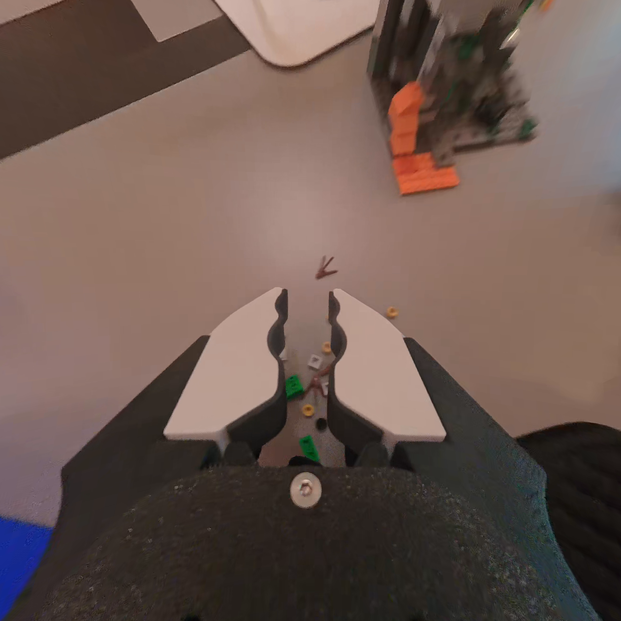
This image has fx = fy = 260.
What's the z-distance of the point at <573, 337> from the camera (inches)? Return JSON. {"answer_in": 7.7}
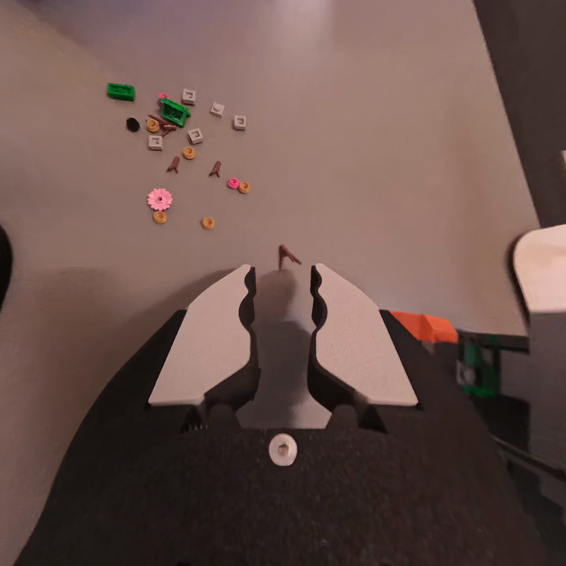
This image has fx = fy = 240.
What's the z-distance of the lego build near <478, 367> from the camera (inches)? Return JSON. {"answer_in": 3.7}
